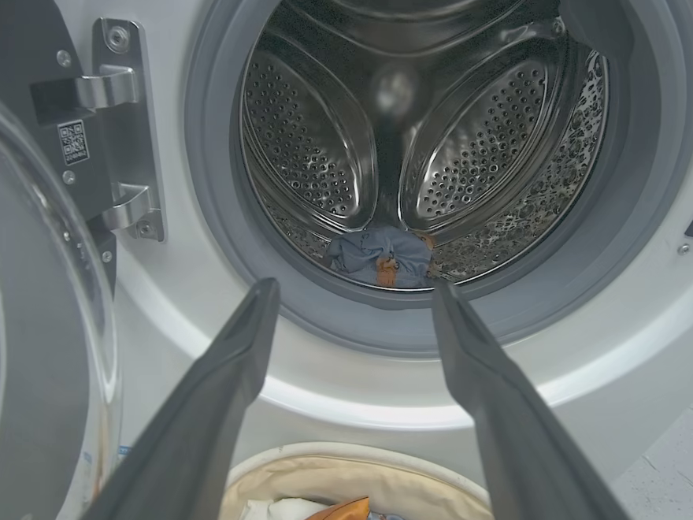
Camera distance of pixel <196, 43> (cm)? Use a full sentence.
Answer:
Pixel <196, 43> has a depth from the camera of 21.7 centimetres.
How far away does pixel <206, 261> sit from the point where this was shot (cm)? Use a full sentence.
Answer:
From where the picture was taken, pixel <206, 261> is about 30.4 centimetres away.
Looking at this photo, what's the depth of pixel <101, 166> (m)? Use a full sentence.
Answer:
The camera sees pixel <101, 166> at a depth of 0.224 metres.
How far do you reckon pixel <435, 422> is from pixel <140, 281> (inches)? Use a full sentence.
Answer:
The distance from pixel <435, 422> to pixel <140, 281> is 11.6 inches.
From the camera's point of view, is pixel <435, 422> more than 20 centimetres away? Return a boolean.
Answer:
True
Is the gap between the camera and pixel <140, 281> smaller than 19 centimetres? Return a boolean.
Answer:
False
